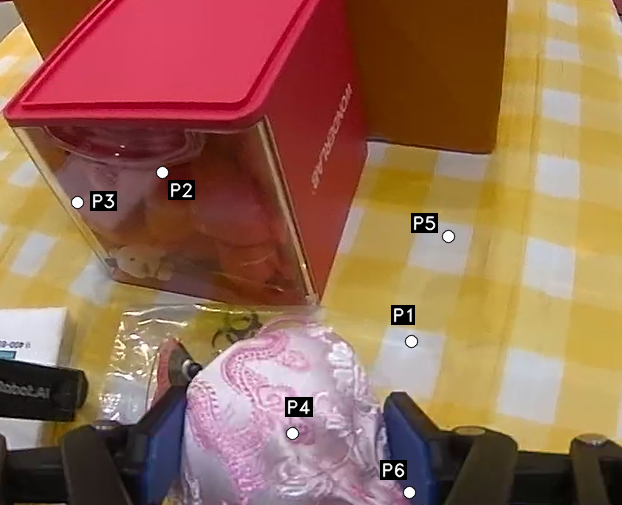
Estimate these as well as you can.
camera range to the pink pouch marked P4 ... 11.8 cm
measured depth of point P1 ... 24.1 cm
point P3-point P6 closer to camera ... point P6
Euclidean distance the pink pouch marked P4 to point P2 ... 12.0 cm
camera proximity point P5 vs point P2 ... point P2
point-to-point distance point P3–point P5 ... 17.7 cm
